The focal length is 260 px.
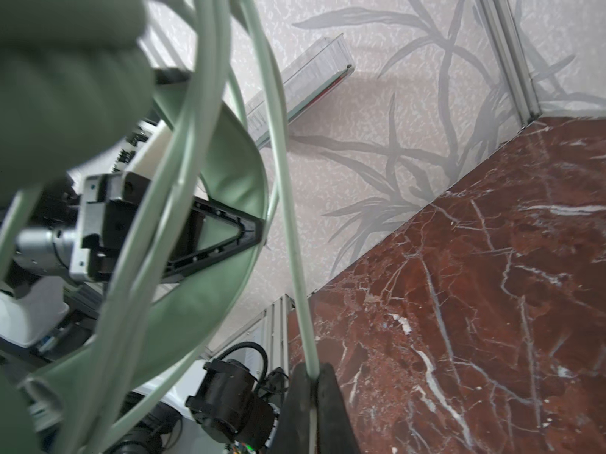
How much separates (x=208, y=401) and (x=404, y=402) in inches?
10.48

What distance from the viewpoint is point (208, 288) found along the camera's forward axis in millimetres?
176

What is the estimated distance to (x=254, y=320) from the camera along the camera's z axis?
2.410 feet

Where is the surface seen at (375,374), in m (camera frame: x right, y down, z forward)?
(0.110, 0.208, 0.380)

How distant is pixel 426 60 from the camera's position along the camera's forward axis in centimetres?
54.7

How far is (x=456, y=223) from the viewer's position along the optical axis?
1.583 feet

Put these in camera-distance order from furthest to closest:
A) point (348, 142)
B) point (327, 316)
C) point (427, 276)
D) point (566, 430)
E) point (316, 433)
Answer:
point (348, 142) → point (327, 316) → point (427, 276) → point (566, 430) → point (316, 433)

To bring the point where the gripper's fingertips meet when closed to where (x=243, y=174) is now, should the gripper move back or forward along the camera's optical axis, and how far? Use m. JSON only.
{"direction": "forward", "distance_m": 0.084}

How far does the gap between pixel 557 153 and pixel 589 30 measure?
18.5cm

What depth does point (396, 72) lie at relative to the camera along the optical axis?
0.551 m

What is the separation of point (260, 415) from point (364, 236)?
44.3 cm

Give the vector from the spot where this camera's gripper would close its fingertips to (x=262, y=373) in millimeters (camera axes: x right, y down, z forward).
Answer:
(-82, 223, 418)

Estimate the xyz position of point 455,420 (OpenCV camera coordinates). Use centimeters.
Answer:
(17.1, 20.4, 28.0)

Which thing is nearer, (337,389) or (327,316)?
(337,389)

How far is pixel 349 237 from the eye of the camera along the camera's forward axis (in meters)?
0.680

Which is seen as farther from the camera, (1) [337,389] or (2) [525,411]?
(2) [525,411]

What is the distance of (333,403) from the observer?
0.070m

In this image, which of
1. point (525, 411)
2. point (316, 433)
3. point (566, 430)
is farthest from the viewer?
point (525, 411)

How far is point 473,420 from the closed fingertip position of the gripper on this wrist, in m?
0.293

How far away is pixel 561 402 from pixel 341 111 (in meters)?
0.546

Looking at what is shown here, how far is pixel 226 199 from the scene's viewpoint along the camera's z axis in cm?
18.6

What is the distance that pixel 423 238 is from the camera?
1.682 feet

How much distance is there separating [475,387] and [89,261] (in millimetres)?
386

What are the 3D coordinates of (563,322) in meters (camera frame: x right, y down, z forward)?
(0.291, 0.100, 0.276)

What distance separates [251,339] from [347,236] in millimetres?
357

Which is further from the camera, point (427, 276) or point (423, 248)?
point (423, 248)

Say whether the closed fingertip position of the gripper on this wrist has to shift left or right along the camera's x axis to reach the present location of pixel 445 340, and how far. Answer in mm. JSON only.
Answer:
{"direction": "right", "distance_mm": 196}
